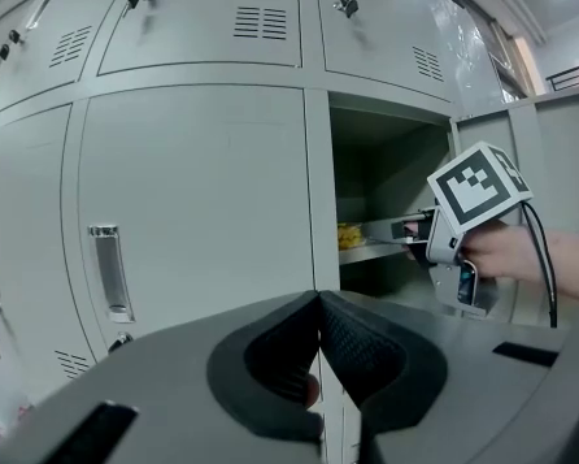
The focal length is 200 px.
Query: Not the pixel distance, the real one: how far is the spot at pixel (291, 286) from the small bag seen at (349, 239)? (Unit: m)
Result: Approx. 0.124 m
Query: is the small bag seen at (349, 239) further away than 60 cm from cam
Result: No
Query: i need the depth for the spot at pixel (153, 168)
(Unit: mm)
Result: Approx. 168 mm
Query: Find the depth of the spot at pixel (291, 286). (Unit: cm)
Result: Approx. 20.9 cm
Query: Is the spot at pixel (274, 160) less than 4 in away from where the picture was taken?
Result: No
